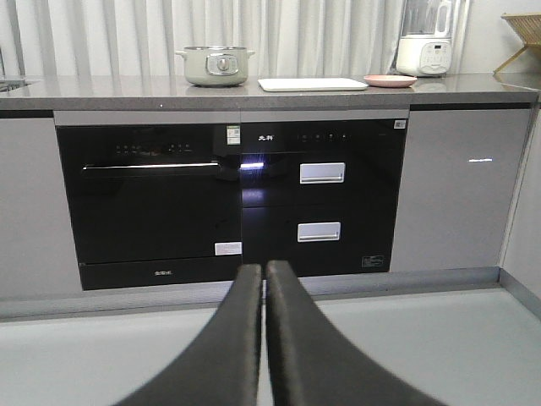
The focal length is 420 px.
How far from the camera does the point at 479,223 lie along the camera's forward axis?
163.4cm

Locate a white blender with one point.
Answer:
(428, 38)

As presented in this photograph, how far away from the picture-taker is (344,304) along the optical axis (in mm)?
1647

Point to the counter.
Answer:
(128,86)

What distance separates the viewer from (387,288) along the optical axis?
1.705 metres

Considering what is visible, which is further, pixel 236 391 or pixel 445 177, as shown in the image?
pixel 445 177

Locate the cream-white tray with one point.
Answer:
[311,85]

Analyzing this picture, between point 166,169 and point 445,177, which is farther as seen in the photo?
point 445,177

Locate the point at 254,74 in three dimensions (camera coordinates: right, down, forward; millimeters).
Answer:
(-31, -522, 1960)

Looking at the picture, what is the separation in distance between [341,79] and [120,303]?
1.163 metres

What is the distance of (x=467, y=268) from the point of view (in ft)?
5.628

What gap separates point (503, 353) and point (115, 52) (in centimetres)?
189.9

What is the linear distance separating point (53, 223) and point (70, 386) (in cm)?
51.1

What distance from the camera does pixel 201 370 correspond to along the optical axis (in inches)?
2.78

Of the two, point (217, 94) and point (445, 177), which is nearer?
point (217, 94)

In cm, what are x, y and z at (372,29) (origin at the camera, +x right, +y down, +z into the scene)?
(53.9, -75.6, 203.4)

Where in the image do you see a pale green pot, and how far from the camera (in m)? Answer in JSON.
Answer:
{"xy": [215, 65], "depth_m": 1.476}

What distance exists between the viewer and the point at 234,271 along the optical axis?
62.62 inches

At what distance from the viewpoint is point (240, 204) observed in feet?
4.893

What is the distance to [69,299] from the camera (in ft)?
5.046

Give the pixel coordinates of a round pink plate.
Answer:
(390, 81)

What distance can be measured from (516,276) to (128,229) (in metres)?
1.471
